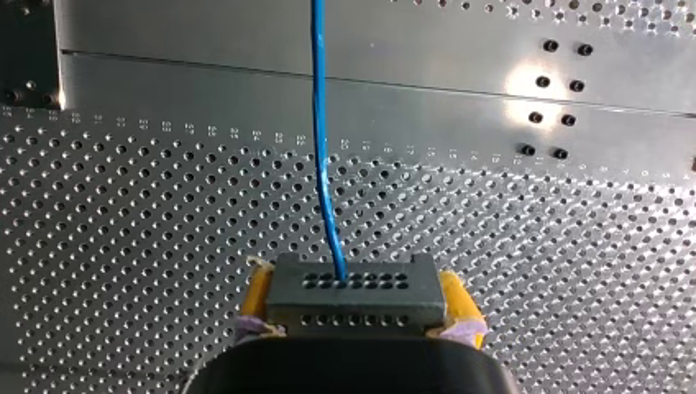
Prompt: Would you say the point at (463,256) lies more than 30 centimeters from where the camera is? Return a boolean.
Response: True

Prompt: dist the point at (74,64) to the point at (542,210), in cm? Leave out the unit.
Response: 44.0

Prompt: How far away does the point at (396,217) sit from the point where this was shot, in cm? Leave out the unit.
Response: 47.3

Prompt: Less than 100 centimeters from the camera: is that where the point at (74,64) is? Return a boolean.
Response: True

